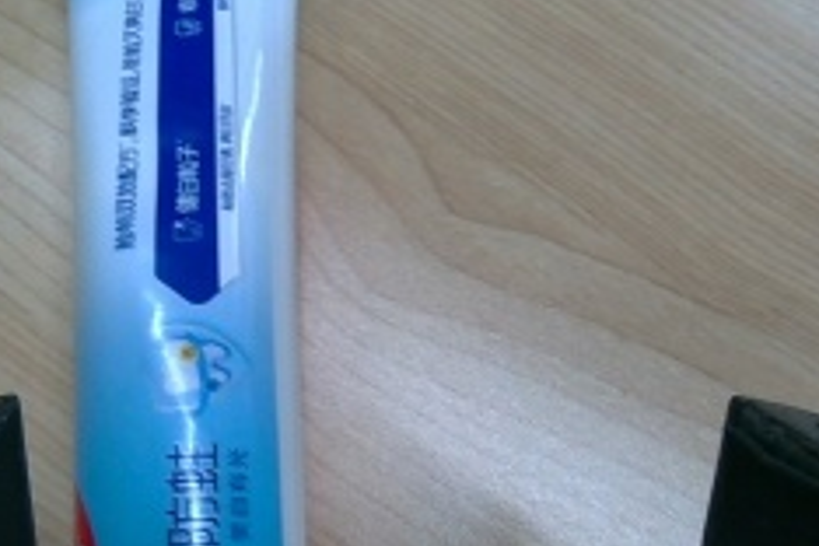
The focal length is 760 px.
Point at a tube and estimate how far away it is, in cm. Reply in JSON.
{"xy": [194, 400], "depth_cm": 12.0}
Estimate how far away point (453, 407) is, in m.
0.153
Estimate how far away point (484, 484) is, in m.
0.149
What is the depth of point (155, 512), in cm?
11.4
